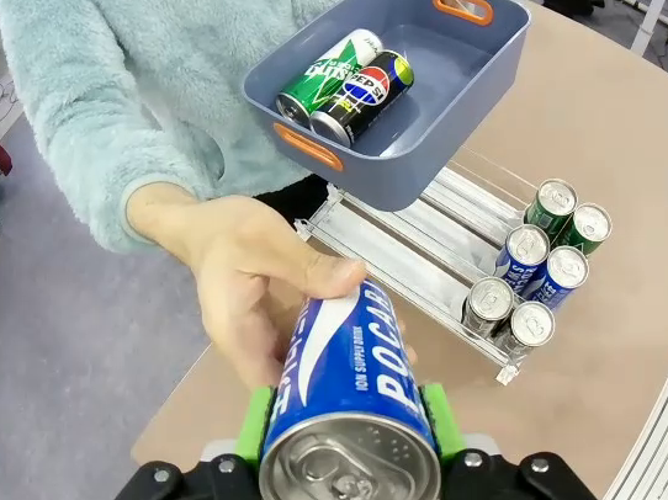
depth to the blue can at (338, 360) (inches) = 5.1
point (179, 365) camera distance (inches) = 61.4
dist point (583, 255) to the blue can at (338, 360) (inches) = 19.0
which nearer point (370, 125) or point (212, 395) = point (370, 125)
point (475, 323) depth estimate (inches) = 20.0
point (583, 255) z-depth (inches) = 19.5
point (212, 395) / point (179, 365) distance (inches) = 41.5
camera-to-point (219, 79) distance (inches) = 19.2
